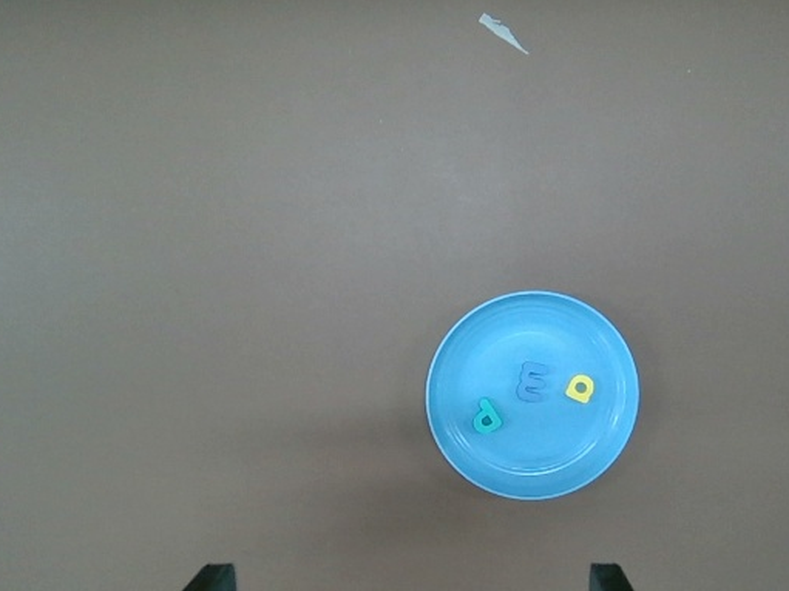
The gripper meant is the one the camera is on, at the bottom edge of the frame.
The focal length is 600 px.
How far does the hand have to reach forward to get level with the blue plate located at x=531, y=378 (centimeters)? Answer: 40.5 centimeters or so.
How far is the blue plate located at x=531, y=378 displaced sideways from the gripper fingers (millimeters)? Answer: Roughly 85 millimeters right for the blue plate located at x=531, y=378.
